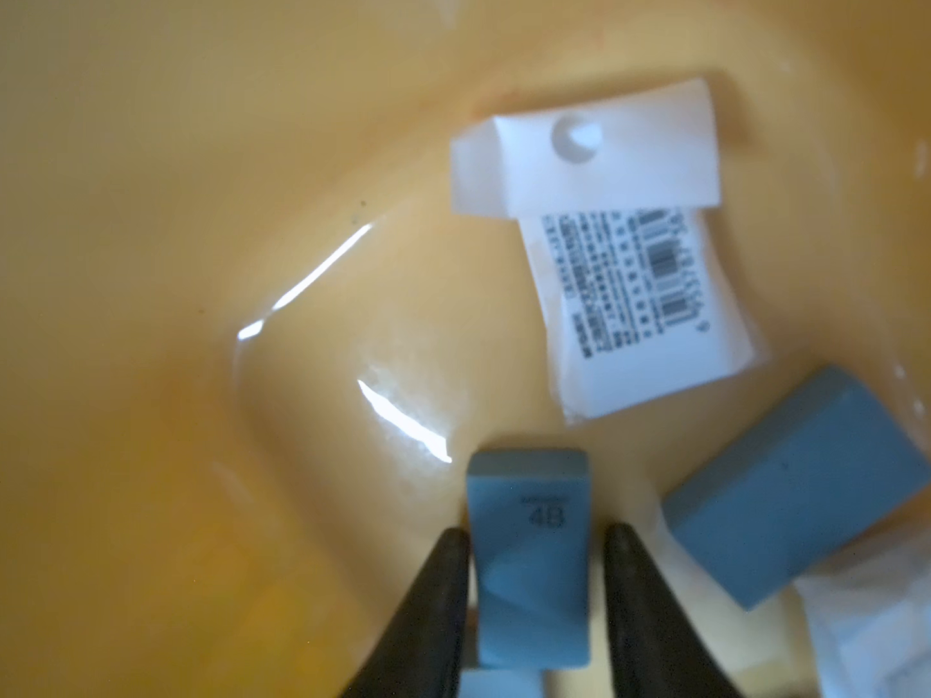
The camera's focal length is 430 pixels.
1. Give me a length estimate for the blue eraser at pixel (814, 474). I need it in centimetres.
4 cm
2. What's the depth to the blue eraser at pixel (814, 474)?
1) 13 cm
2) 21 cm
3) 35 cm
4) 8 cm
4
